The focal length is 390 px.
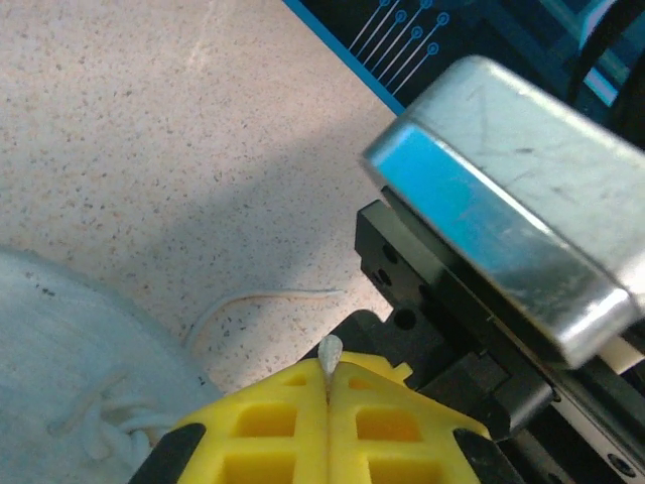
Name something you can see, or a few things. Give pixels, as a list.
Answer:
- white lace (330, 353)

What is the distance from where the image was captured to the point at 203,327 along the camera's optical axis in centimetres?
23.4

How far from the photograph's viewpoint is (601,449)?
9.7 centimetres

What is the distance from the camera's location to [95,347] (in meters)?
0.166

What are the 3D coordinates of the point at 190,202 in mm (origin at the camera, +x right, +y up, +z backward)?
(-94, 28, -281)

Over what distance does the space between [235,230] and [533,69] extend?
0.535 meters

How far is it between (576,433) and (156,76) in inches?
14.64

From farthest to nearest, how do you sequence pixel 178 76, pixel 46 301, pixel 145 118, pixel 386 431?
pixel 178 76
pixel 145 118
pixel 46 301
pixel 386 431

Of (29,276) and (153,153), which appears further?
(153,153)

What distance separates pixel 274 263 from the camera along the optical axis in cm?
29.5

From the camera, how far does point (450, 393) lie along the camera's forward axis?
0.313 feet

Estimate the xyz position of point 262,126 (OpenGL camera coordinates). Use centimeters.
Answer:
(-5.9, 11.3, -38.7)

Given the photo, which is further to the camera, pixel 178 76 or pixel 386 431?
pixel 178 76

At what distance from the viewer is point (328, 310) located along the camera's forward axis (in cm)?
30.0

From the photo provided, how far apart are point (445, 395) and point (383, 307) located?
0.245 m

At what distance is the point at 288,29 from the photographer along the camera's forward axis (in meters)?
0.565

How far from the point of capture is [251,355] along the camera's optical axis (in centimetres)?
24.1

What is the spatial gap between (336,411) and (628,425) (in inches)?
2.71
